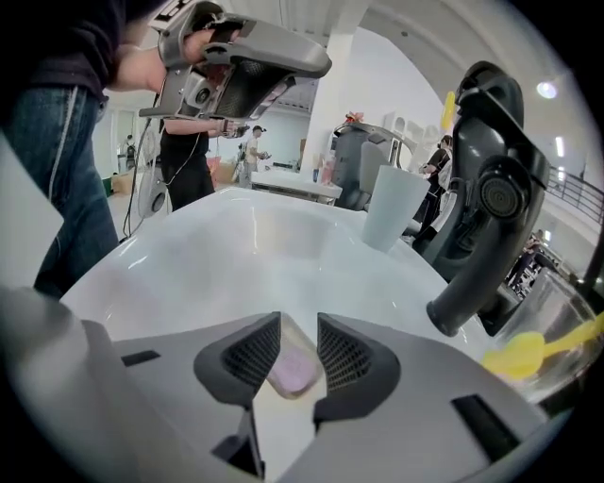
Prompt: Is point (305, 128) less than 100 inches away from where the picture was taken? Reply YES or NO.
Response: NO

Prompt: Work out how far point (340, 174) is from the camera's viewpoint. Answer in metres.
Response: Around 1.134 metres

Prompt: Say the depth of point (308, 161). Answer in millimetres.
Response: Around 1387 millimetres

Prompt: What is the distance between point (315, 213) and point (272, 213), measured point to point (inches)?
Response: Around 3.8 inches

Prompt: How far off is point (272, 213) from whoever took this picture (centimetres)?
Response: Around 29.6 centimetres

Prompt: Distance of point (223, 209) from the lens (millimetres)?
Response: Around 244 millimetres

